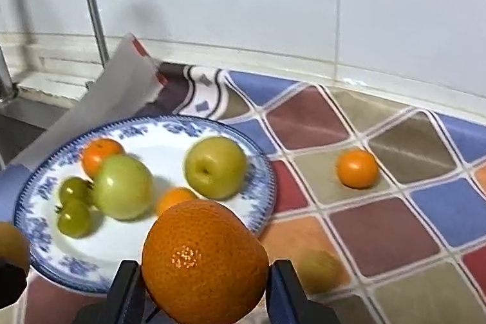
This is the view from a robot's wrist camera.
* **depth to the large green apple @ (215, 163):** 29.4 cm
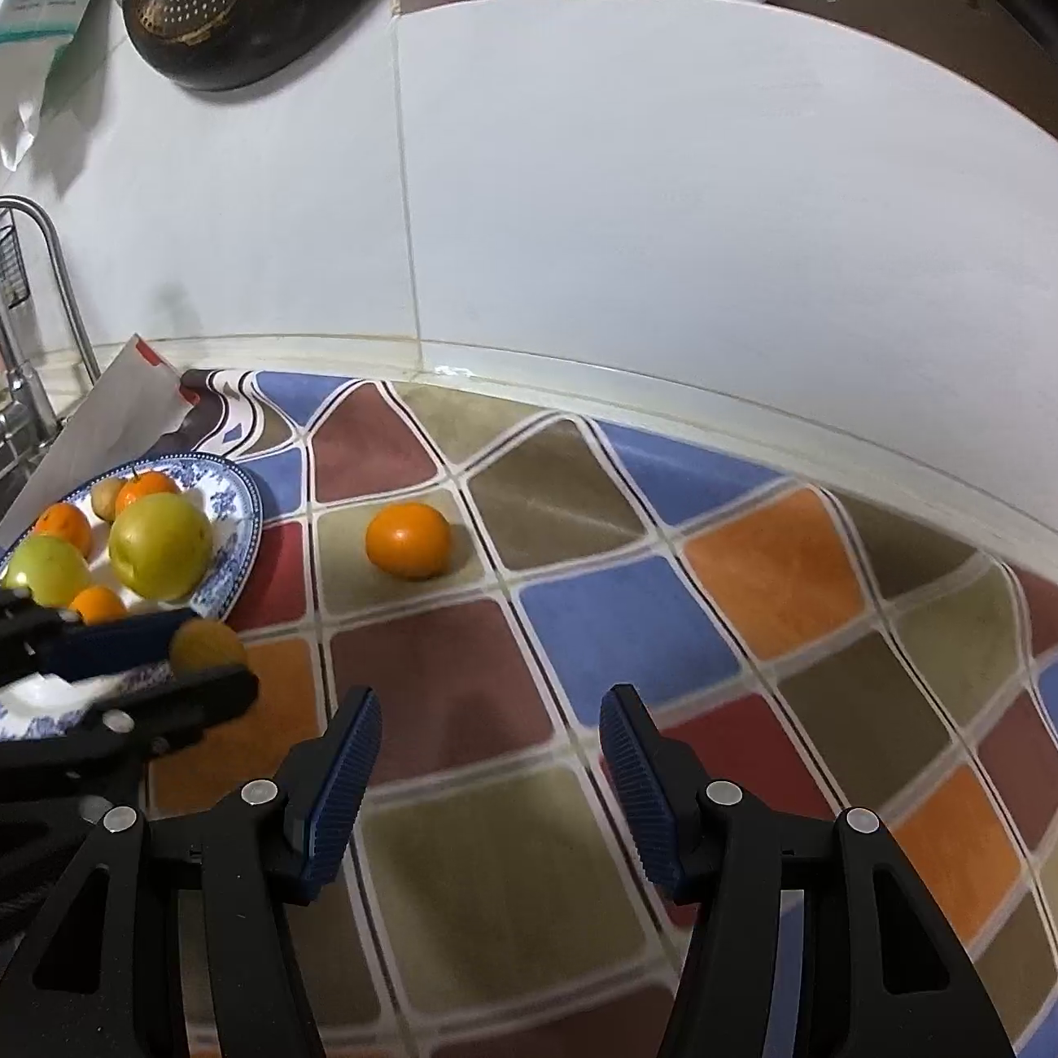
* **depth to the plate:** 24.6 cm
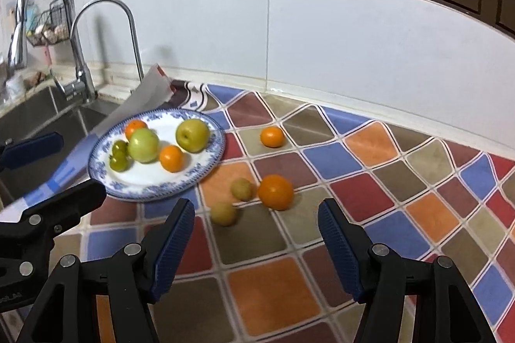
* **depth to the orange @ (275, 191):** 24.7 cm
